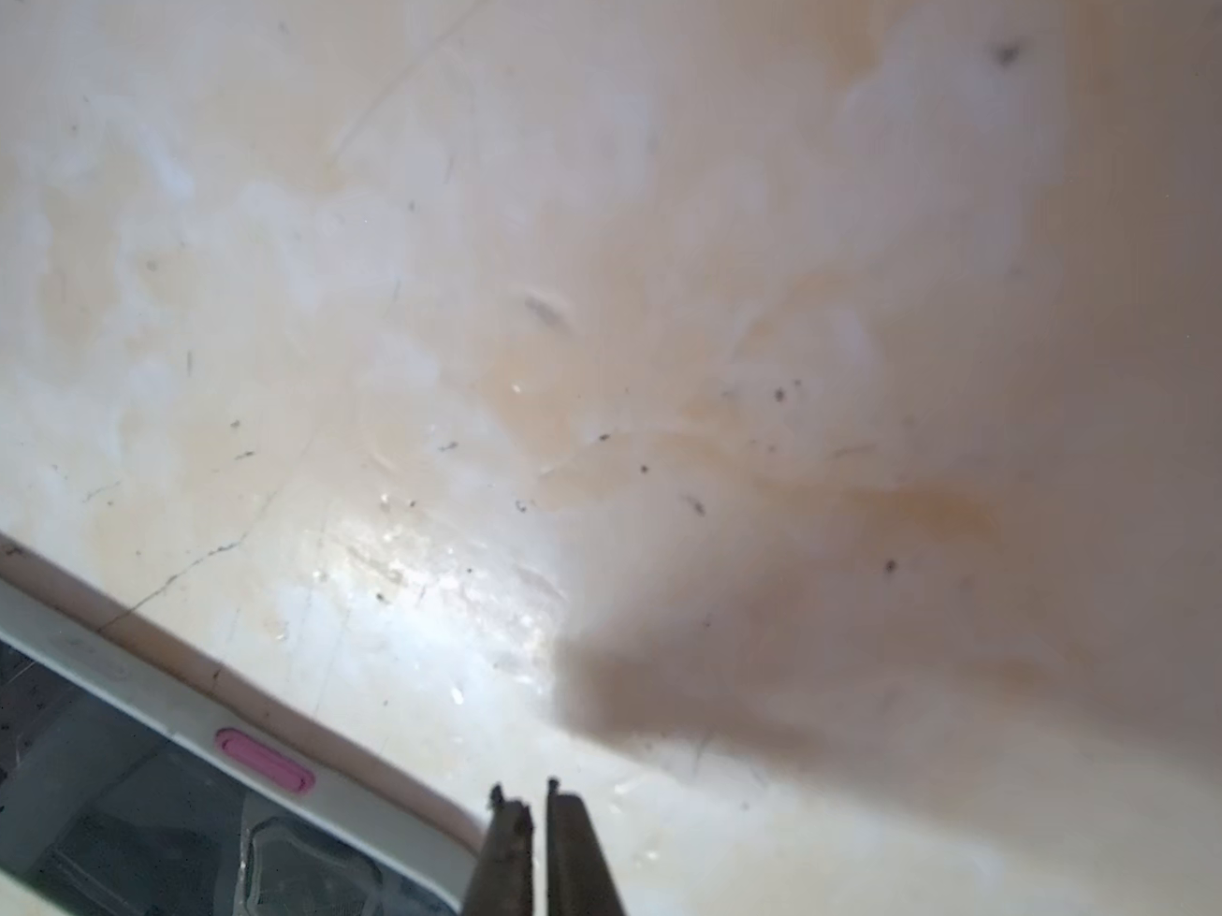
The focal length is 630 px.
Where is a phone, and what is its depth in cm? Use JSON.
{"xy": [93, 819], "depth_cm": 14.4}
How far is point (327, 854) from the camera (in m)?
0.12
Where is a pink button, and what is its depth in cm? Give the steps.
Pixel: (265, 759)
Endpoints: (215, 733), (311, 787)
Size in the image = sqrt((311 - 215)^2 + (787 - 733)^2) = 110 px
Actual size: about 2.2 cm
Distance = focal length * actual size / size in the image = 630 * 2.2 / 110 = 12.6 cm
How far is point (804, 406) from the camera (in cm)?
8.3
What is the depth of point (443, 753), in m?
0.12
